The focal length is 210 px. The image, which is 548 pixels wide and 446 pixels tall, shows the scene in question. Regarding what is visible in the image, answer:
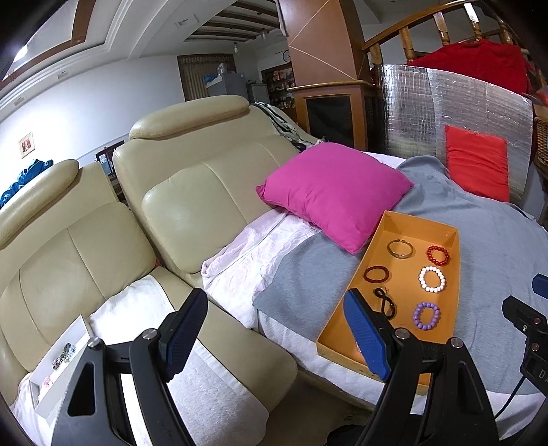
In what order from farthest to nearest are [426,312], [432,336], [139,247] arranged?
[139,247] > [426,312] > [432,336]

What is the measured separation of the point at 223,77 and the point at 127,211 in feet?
13.644

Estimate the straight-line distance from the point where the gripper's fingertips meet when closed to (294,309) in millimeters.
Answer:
282

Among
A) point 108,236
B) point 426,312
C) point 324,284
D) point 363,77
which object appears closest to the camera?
point 426,312

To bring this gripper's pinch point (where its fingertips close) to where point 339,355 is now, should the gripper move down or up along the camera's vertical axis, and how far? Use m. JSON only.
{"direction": "down", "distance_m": 0.125}

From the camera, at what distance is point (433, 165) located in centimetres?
66.2

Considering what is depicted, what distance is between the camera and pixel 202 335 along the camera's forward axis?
36.0cm

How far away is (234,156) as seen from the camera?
2.220 feet

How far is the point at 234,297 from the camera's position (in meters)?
0.462

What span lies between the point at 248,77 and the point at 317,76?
4734 mm

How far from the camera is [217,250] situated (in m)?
0.576

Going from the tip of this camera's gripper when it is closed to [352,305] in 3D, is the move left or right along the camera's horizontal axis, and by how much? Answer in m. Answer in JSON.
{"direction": "right", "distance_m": 0.044}

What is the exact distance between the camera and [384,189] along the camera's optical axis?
1.668 feet

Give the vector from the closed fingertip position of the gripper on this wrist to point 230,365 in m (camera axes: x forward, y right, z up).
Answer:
(0.177, -0.074, -0.191)

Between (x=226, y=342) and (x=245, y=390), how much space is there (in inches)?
4.12

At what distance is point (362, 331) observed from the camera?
3.51 inches

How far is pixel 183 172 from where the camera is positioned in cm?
59.1

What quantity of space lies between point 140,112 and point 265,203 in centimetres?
389.3

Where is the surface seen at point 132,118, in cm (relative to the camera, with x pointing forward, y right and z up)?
(272.7, -256.4, 211.6)

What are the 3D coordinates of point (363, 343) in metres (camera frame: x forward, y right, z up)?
(0.087, 0.044, -0.053)

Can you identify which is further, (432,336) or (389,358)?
(432,336)

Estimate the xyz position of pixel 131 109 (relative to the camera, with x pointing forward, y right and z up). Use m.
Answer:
(2.643, -2.582, 2.271)

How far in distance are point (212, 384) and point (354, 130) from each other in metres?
1.169

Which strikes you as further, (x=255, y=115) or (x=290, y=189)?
(x=255, y=115)

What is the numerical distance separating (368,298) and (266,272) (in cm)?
22.6

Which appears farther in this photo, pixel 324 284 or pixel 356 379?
pixel 324 284

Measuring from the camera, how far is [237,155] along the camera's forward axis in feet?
2.241
